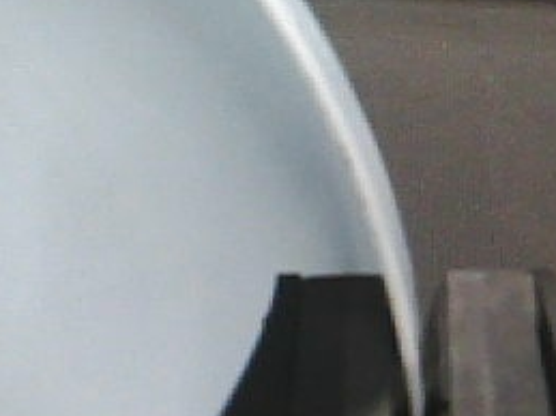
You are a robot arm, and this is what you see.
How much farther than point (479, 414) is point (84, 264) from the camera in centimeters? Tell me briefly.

It's 7.1cm deeper.

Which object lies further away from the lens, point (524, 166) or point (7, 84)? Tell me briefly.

Point (524, 166) is the farther one.

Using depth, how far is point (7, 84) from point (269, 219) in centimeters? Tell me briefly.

About 4.3cm.

